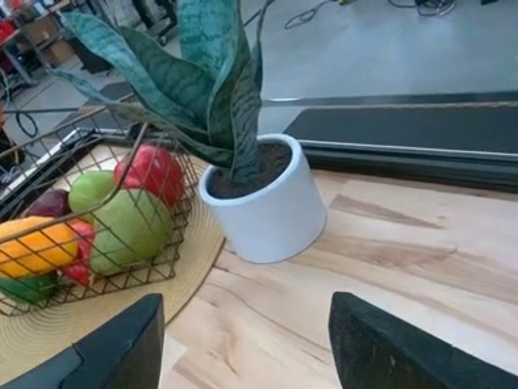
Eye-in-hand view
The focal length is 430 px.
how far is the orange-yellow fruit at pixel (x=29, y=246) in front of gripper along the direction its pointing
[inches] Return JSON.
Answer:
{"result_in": 11.6}
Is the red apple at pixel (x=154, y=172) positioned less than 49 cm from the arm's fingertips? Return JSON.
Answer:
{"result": true}
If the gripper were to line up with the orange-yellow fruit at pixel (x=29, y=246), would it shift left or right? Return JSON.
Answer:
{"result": "left"}
